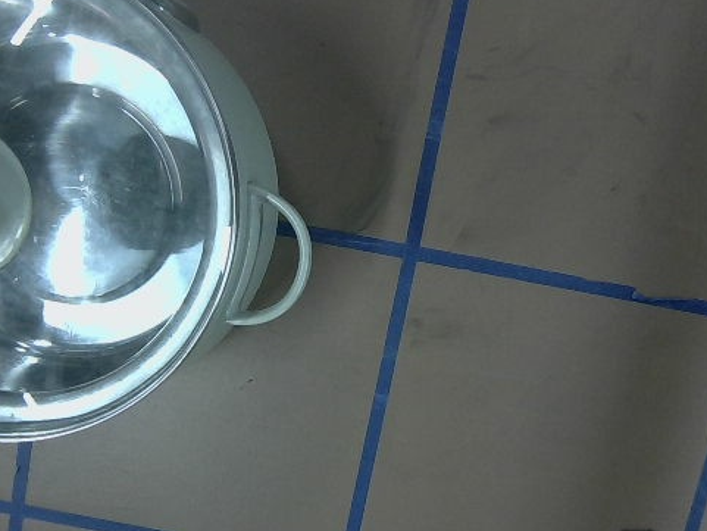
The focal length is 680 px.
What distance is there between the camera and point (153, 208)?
1.229ft

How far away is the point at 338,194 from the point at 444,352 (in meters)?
0.130

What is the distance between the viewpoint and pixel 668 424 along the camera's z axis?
1.530 ft

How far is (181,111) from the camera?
1.180ft

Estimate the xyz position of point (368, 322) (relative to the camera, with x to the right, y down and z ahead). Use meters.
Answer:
(0.010, 0.040, 0.466)

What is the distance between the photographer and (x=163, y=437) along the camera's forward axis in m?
0.480

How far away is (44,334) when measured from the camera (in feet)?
1.223

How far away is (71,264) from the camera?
0.372m

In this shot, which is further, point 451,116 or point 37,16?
point 451,116

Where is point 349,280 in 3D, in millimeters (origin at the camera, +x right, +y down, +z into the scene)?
(-3, 10, 463)

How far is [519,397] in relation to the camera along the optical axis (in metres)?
0.468

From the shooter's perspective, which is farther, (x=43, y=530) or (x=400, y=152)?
(x=43, y=530)

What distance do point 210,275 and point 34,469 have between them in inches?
10.20

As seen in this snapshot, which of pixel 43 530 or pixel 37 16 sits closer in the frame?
pixel 37 16

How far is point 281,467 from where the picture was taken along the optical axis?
0.480m

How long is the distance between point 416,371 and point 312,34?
0.235 meters

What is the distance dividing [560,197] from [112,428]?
0.350 m

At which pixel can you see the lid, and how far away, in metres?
(102,241), 0.373 metres
